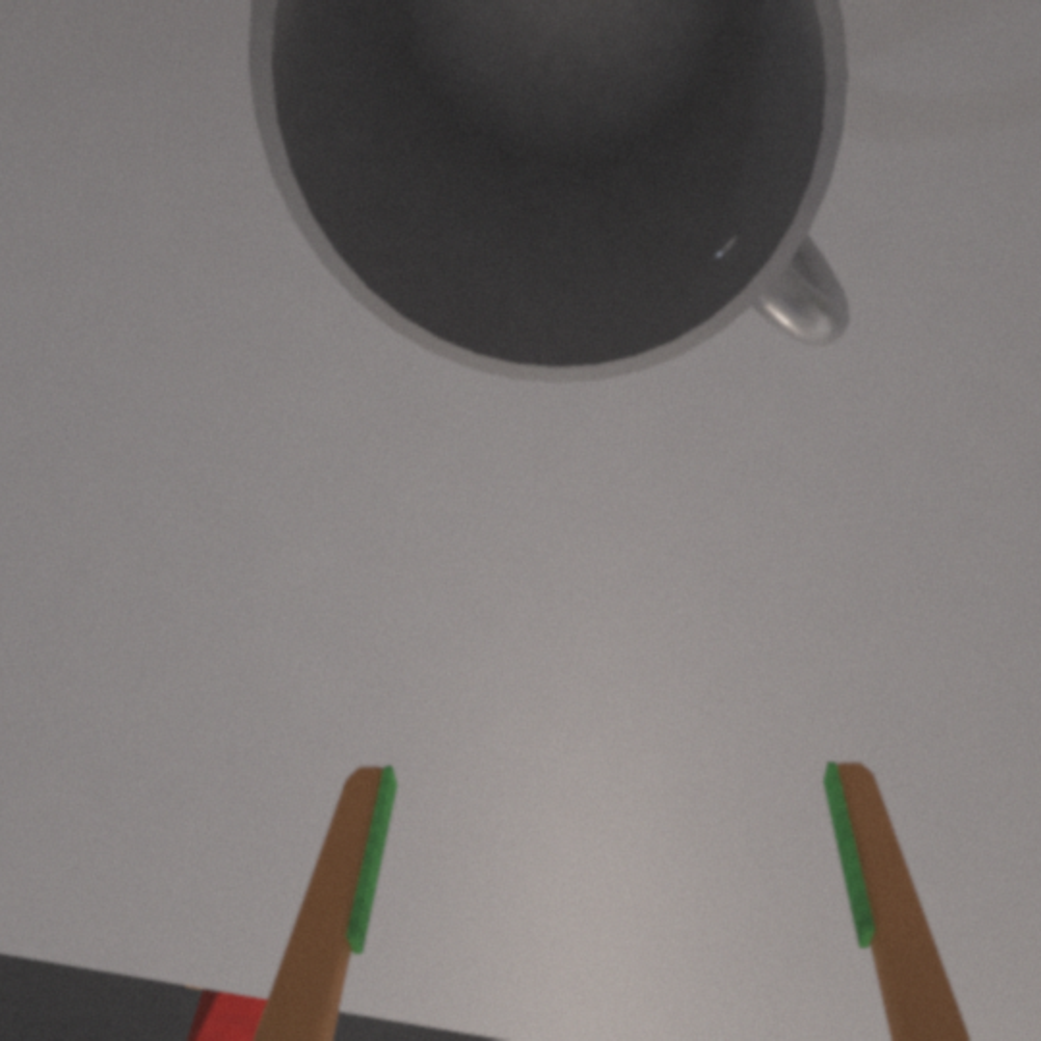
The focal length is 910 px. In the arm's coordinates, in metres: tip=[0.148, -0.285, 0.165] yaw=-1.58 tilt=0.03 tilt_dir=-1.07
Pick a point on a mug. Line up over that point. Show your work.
Mug: at (560, 170)
Going straight down, the gripper lands at: (594, 257)
Offset right in the picture ~ -0.008 m
Offset up in the picture ~ 0.026 m
Picture right, in the arm's axes = (cos(yaw), sin(yaw)) = (cos(-1.58), sin(-1.58)) = (-0.009, -1.000)
Picture up, in the arm's axes = (-sin(yaw), cos(yaw)) = (1.000, -0.009)
Move = offset right * picture right + offset up * picture up = -0.008 * (-0.009, -1.000) + 0.026 * (1.000, -0.009) = (0.026, 0.008) m
Target = tip + move = (0.148, -0.285) + (0.026, 0.008) = (0.174, -0.277) m
Distance to move = sqrt(0.026**2 + 0.008**2) = 0.027 m
Lined up to begin with (within 0.02 m)? 0.027 >= 0.02, so no
